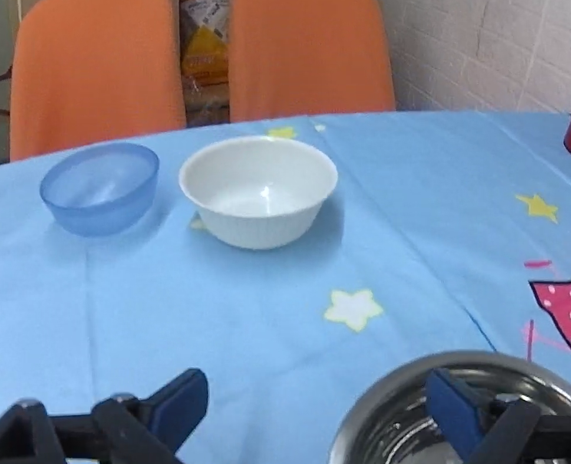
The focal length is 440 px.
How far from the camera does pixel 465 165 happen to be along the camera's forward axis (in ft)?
1.463

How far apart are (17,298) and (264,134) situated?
30.6cm

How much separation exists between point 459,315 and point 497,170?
242 millimetres

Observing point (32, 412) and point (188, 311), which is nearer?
point (32, 412)

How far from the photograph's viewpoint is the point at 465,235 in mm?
346

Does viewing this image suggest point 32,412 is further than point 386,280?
No

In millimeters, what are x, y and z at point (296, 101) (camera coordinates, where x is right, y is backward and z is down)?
(20, -924, -283)

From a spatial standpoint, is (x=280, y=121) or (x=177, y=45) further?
(x=177, y=45)

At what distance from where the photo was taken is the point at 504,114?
0.589m

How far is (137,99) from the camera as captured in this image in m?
0.799

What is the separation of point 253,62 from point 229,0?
16.12 inches

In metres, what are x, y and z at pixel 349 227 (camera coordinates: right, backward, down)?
(0.051, -0.348, -0.003)

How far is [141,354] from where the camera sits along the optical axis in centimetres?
24.6

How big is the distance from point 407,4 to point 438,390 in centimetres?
118.2

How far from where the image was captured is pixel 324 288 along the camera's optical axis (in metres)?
0.294

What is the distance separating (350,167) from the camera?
425mm

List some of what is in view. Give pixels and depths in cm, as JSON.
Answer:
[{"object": "steel bowl", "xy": [376, 443], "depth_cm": 17.6}, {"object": "blue tablecloth", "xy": [258, 290], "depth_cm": 29.1}, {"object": "white bowl", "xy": [258, 192], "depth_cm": 36.8}]

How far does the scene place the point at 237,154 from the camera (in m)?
0.359
